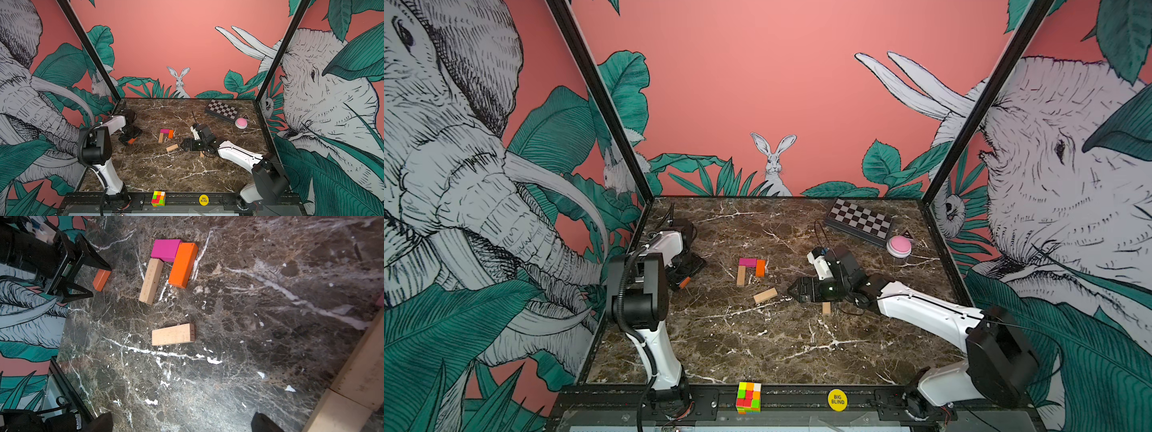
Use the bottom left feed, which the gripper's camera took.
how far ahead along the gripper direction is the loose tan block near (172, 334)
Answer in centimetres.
14 centimetres
